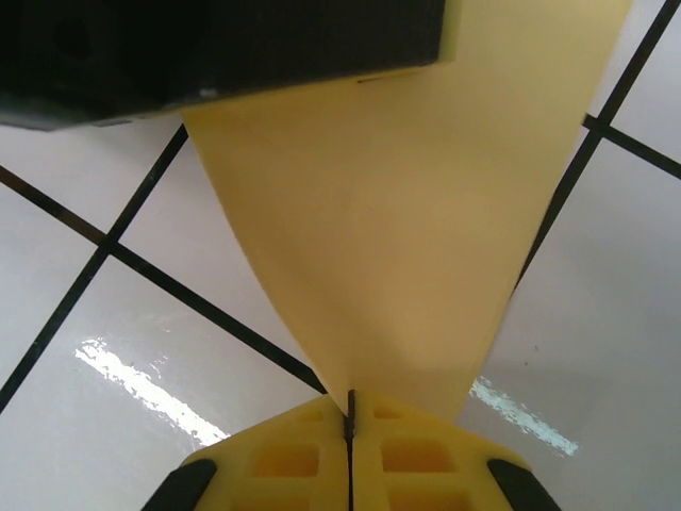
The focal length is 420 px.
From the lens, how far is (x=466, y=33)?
0.377ft

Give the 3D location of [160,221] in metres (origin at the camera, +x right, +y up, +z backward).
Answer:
(-0.051, 0.011, -0.118)

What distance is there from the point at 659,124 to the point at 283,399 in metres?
0.128

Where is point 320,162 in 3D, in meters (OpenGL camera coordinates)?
(-0.005, 0.027, -0.117)

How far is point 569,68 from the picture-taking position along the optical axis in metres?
0.117

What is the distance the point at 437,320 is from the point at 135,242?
0.282 feet

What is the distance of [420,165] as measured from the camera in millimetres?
113

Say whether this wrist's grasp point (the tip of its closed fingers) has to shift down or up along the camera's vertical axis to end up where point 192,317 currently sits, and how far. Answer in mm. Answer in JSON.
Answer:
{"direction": "up", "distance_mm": 19}

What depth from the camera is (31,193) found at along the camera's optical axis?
0.120 meters

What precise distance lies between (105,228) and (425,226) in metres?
0.089

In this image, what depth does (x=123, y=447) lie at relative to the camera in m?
0.111

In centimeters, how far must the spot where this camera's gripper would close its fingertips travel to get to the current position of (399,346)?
2.4

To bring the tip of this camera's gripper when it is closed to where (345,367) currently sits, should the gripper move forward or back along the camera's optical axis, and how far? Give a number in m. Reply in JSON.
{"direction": "forward", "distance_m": 0.017}

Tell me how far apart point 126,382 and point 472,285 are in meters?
0.097

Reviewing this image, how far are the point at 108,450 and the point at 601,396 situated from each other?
0.131 metres

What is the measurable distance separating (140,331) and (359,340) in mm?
60

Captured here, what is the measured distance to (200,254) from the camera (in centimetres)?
11.6

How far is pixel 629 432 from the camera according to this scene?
0.107 m

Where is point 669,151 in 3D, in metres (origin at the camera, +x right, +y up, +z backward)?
(0.091, 0.030, -0.115)

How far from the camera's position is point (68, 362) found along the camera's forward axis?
0.114m

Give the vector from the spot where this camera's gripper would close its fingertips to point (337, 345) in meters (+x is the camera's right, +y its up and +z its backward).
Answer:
(-0.003, 0.012, -0.019)

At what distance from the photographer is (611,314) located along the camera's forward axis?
111mm
